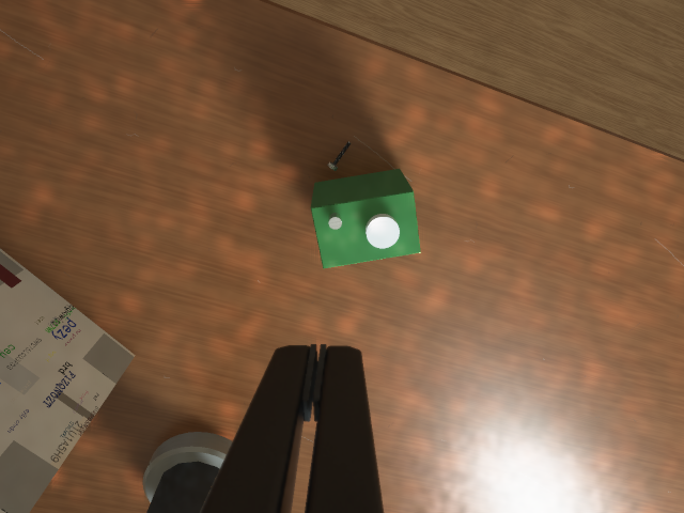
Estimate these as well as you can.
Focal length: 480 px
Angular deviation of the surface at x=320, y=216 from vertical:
90°
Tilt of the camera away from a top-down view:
22°
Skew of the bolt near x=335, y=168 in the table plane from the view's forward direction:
37°
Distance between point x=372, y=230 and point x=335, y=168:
3 in
